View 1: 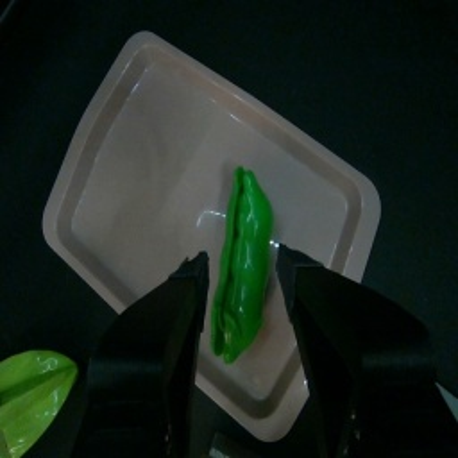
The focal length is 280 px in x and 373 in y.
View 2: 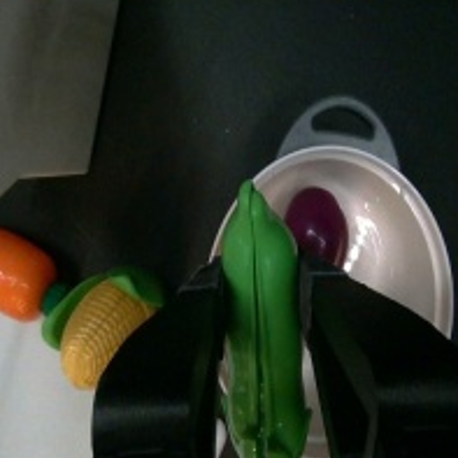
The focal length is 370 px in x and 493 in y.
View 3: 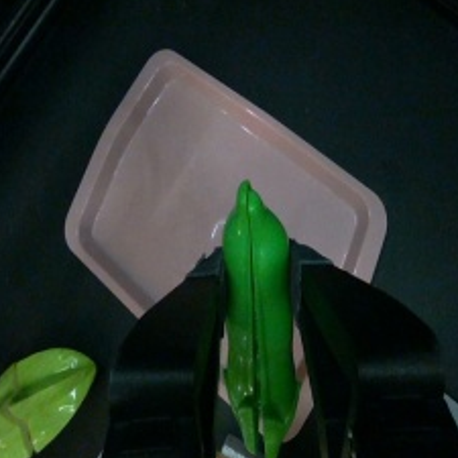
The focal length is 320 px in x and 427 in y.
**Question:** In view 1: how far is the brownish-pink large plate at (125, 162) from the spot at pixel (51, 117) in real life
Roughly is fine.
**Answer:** About 88 millimetres.

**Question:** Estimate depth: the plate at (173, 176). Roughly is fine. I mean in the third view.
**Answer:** About 278 millimetres.

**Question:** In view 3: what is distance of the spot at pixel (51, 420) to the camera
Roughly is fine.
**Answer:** About 237 millimetres.

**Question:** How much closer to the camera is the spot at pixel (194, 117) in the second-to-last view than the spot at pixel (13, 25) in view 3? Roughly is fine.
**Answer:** 86 millimetres.

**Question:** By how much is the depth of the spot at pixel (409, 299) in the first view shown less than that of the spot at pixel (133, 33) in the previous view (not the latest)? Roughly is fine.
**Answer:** 45 millimetres.

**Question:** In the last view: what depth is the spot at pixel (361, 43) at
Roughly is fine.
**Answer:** About 273 millimetres.

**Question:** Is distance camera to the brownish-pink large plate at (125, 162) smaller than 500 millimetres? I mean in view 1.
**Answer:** Yes.

